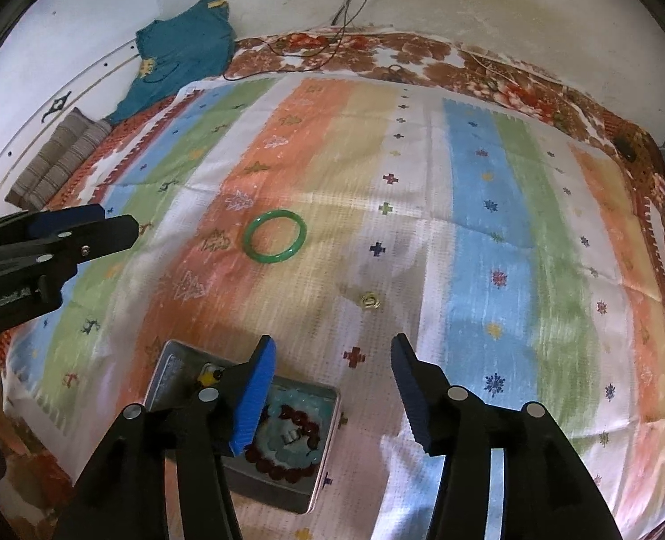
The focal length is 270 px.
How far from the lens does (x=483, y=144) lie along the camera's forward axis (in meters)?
0.39

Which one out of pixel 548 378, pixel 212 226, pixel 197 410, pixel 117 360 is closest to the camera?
pixel 197 410

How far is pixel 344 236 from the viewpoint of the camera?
298 mm

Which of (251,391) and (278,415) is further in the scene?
(278,415)

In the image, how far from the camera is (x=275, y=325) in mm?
253

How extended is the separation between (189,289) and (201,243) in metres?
0.07

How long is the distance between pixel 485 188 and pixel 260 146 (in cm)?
34.6

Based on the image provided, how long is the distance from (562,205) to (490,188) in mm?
150

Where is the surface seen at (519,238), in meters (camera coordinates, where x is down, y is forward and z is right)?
(-0.042, 0.286, 0.237)

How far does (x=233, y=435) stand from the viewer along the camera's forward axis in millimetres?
64

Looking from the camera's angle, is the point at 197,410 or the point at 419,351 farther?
the point at 419,351

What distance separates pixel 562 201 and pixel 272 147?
486 millimetres

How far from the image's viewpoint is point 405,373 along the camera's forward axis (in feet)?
0.32

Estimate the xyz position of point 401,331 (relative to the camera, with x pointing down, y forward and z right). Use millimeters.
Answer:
(56, 239, 63)

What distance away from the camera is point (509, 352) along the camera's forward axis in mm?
221

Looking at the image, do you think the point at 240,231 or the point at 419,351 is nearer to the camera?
the point at 419,351

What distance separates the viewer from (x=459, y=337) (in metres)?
0.23

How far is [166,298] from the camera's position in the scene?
26.2 cm

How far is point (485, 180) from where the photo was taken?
33.8 cm

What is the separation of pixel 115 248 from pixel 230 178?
283 millimetres

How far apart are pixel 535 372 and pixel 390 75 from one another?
0.68 metres

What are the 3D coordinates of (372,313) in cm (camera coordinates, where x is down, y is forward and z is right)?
(4.0, 25.2, 3.7)

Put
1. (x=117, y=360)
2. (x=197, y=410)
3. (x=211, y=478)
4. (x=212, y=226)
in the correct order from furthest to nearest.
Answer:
(x=212, y=226) > (x=117, y=360) > (x=197, y=410) > (x=211, y=478)
